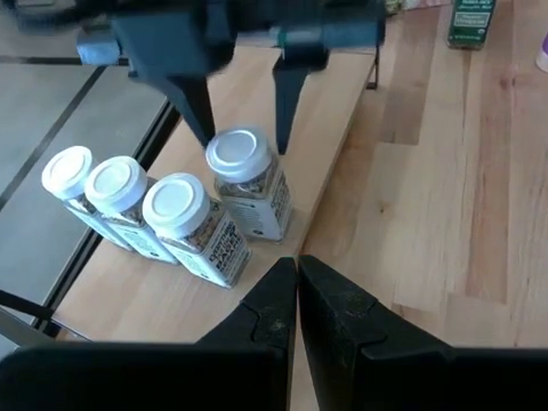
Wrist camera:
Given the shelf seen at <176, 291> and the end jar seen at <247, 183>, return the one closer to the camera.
the end jar
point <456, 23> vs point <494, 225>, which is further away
point <456, 23>
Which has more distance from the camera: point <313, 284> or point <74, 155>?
point <74, 155>
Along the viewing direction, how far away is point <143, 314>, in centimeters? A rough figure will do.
32 centimetres
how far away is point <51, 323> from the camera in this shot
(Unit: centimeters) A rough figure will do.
34 centimetres
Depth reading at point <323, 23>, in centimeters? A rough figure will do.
19 centimetres
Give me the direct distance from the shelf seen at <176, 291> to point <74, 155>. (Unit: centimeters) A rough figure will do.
14 centimetres
